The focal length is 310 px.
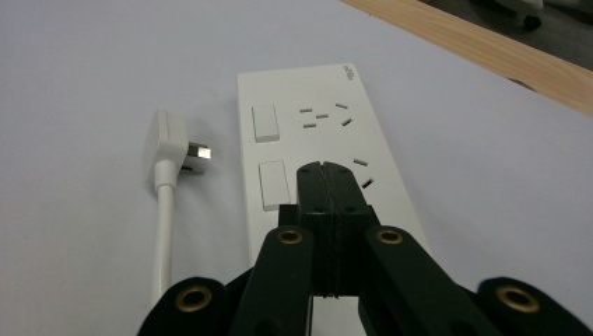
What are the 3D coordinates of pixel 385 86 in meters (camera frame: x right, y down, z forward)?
(0.071, -0.065, 0.241)

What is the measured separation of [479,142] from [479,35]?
17.3cm

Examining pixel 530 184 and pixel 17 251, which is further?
pixel 530 184

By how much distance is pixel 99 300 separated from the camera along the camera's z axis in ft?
0.497

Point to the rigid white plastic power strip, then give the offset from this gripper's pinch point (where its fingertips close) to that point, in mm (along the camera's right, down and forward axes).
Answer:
(318, 140), offset (4, -22, 66)

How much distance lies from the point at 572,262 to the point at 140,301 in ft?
0.756

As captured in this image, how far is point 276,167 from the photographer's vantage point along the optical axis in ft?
0.550

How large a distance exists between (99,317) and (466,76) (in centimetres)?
29.6

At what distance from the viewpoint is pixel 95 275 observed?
0.519 feet

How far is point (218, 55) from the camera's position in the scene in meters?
0.259

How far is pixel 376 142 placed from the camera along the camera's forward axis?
7.02 inches

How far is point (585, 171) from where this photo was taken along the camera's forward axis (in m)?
0.199

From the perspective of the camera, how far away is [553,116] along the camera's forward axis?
22.6cm

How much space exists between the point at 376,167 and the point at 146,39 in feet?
0.770

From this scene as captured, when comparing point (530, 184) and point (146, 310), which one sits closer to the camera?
point (146, 310)

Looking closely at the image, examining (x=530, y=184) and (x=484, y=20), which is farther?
(x=484, y=20)

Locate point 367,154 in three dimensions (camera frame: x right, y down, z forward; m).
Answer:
(0.040, -0.007, 0.173)

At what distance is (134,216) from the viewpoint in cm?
17.7
